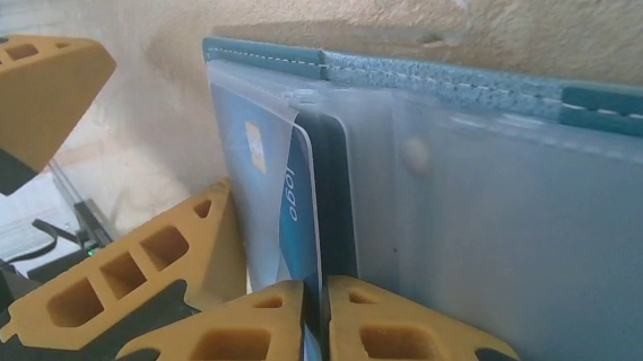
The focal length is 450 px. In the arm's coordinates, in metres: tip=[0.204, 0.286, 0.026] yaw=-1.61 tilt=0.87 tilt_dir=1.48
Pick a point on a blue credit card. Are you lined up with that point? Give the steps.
Blue credit card: at (295, 208)
Where the gripper would land if lowered vertically: (373, 263)
Gap right in the image ~ -0.010 m
Gap up in the image ~ 0.017 m
Image right, in the arm's axes = (cos(yaw), sin(yaw)) = (cos(-1.61), sin(-1.61)) = (-0.039, -0.999)
Image up, in the arm's axes = (-sin(yaw), cos(yaw)) = (0.999, -0.039)
Move = gap right * image right + gap up * image up = -0.010 * (-0.039, -0.999) + 0.017 * (0.999, -0.039) = (0.017, 0.009) m
New position = tip + move = (0.204, 0.286) + (0.017, 0.009) = (0.221, 0.295) m
Length of the move = sqrt(0.017**2 + 0.009**2) = 0.019 m
Lined up (within 0.02 m)? 0.019 < 0.02, so yes
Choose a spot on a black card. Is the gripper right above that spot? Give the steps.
Black card: at (337, 174)
Where the gripper would land if lowered vertically: (373, 263)
Gap right in the image ~ -0.002 m
Gap up in the image ~ 0.026 m
Image right, in the arm's axes = (cos(yaw), sin(yaw)) = (cos(-1.61), sin(-1.61)) = (-0.039, -0.999)
Image up, in the arm's axes = (-sin(yaw), cos(yaw)) = (0.999, -0.039)
Move = gap right * image right + gap up * image up = -0.002 * (-0.039, -0.999) + 0.026 * (0.999, -0.039) = (0.026, 0.001) m
New position = tip + move = (0.204, 0.286) + (0.026, 0.001) = (0.230, 0.287) m
Length of the move = sqrt(0.026**2 + 0.001**2) = 0.026 m
Lined up (within 0.02 m)? 0.026 >= 0.02, so no
